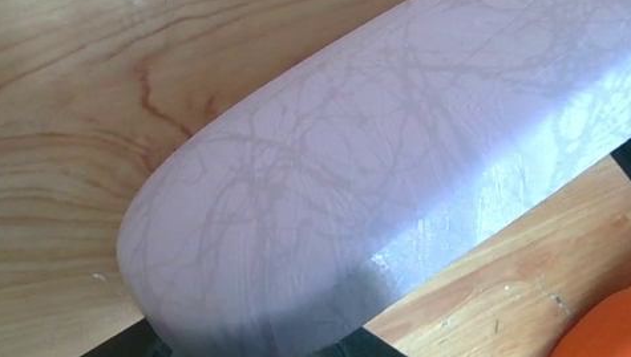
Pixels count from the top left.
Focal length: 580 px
how far away is the point at (29, 114) from the camera in this shot
Use cm. A rough figure will do. Digits only.
12
Which object lies further away from the lens, the point at (328, 24) or the point at (486, 88)?
point at (328, 24)
Report the depth value at the point at (251, 209). Use cm. A rough figure will do. Digits only.
9
I'm trying to figure out if the point at (330, 227) or the point at (90, 150) is closer to the camera. Which?
point at (330, 227)
